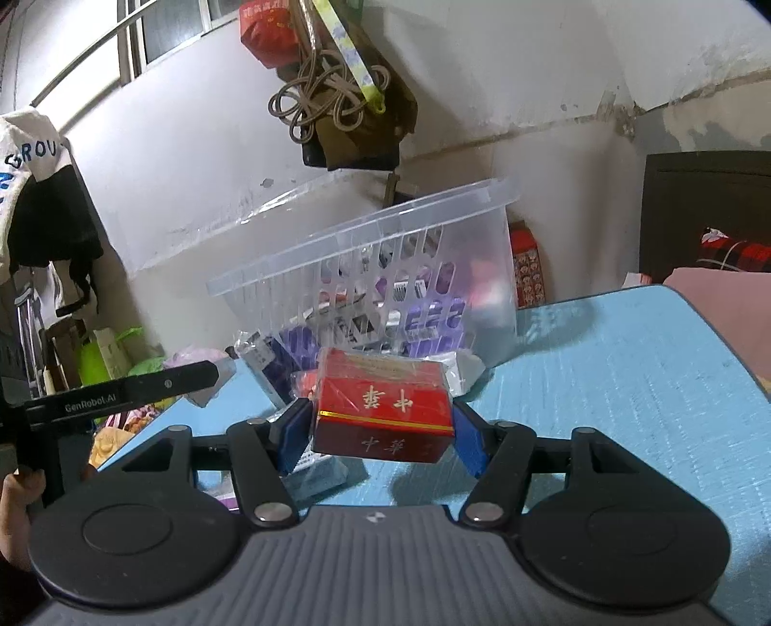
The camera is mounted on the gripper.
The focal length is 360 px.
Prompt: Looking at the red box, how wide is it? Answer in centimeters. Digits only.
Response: 4.8

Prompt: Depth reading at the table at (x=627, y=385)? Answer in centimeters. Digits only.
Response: 18.1

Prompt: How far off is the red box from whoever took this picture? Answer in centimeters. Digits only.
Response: 11.9

